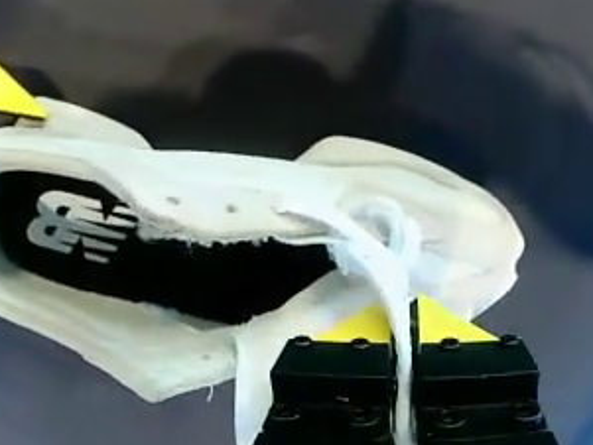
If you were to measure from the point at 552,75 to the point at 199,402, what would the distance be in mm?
320

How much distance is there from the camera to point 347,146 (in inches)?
8.20

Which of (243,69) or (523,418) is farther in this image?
(243,69)

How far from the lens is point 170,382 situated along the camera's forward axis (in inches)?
5.83

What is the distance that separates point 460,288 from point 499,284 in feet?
0.086

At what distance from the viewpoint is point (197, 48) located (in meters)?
0.197

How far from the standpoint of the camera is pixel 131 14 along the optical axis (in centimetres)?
18.7

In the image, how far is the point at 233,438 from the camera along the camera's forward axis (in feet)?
0.857

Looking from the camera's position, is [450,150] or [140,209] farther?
[450,150]

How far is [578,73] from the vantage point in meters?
0.226

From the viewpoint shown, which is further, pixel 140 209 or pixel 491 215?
pixel 491 215

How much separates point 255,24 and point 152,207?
13.2 cm

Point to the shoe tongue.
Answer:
(385, 237)

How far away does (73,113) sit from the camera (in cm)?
18.4

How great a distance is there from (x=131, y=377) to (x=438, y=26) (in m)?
0.234

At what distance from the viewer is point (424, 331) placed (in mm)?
97

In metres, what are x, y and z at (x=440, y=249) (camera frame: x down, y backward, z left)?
(0.012, -0.161, -0.058)

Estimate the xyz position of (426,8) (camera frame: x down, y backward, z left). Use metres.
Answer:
(-0.121, -0.204, -0.070)
